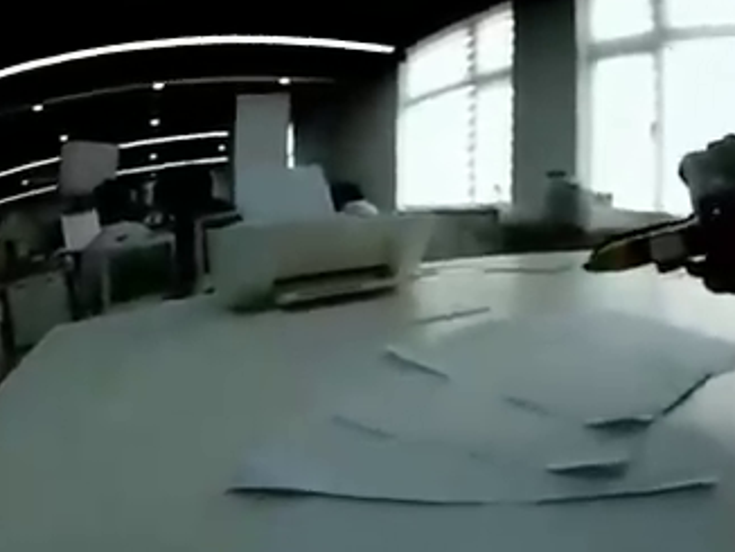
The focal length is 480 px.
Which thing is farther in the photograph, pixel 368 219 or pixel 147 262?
pixel 147 262

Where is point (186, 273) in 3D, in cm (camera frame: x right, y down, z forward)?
(-96.6, -4.9, 239.3)

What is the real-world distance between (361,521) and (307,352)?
32.6 cm

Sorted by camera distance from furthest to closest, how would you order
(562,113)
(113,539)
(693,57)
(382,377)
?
(562,113) → (693,57) → (382,377) → (113,539)

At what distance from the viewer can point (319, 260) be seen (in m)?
0.92

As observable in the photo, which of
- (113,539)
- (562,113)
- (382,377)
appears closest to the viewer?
(113,539)

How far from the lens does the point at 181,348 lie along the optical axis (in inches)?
24.35

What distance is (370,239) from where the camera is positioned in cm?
95.2

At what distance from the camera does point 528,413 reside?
0.33m

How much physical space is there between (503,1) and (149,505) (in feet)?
13.23

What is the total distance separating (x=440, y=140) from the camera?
14.102ft

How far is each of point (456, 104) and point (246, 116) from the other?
2791 mm

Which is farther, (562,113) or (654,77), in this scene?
(562,113)

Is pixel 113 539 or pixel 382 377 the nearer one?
pixel 113 539

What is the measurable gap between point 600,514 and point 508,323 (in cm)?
41.4

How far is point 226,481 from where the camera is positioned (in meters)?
0.27

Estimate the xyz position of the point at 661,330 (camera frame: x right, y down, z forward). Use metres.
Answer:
(0.378, 0.059, 0.529)

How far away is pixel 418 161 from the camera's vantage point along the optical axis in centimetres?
463.5

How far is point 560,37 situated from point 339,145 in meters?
3.53

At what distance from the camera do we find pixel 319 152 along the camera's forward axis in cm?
647.1

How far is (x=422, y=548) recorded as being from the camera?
195 mm

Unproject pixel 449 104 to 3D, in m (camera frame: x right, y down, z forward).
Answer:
(0.664, -1.584, 4.123)

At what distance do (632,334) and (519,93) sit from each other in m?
3.19
